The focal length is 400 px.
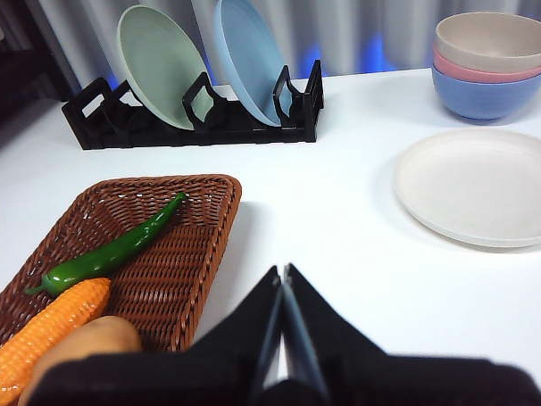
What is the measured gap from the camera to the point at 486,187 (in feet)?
1.50

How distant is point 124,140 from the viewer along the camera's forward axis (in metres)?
0.68

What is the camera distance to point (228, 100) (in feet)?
2.34

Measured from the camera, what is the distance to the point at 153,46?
0.64 metres

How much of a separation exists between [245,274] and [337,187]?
170mm

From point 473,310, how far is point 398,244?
0.321ft

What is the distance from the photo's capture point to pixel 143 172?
2.031 feet

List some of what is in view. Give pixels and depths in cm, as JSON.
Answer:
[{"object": "corn", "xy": [44, 334], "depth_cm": 33.6}, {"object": "basket", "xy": [160, 285], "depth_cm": 41.7}]

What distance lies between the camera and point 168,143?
66.7cm

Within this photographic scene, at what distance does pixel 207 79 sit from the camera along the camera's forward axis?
687 mm

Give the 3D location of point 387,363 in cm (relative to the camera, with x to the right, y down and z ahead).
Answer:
(1.6, 2.3, 5.7)

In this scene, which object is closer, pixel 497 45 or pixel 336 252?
pixel 336 252

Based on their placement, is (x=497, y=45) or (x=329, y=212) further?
(x=497, y=45)

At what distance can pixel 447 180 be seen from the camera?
0.48 meters

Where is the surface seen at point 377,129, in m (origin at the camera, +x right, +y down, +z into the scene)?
(0.161, -0.111, 0.603)

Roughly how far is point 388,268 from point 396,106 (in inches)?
13.41

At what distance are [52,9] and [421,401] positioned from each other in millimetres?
947

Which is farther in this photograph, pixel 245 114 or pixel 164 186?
pixel 245 114
